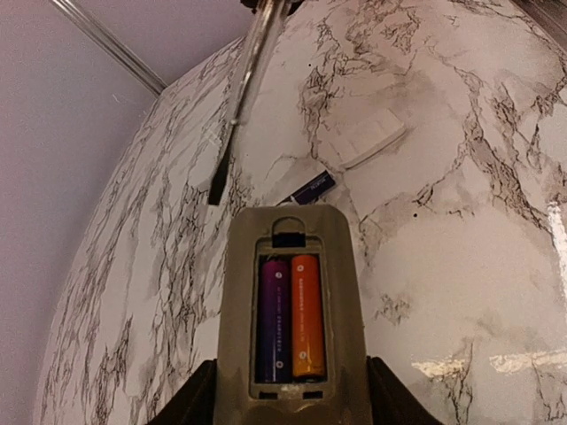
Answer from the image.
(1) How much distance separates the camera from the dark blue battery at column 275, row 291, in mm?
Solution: 97
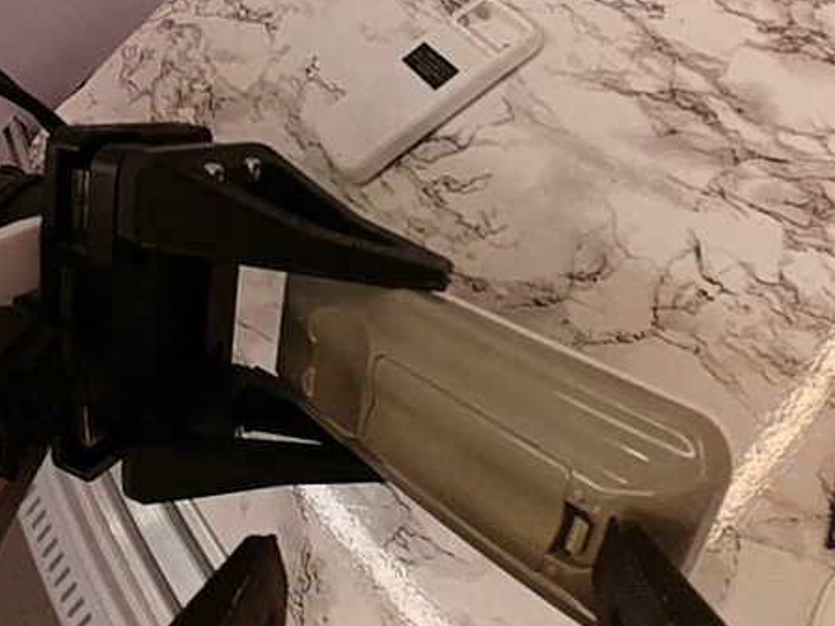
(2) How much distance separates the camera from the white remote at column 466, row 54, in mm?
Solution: 339
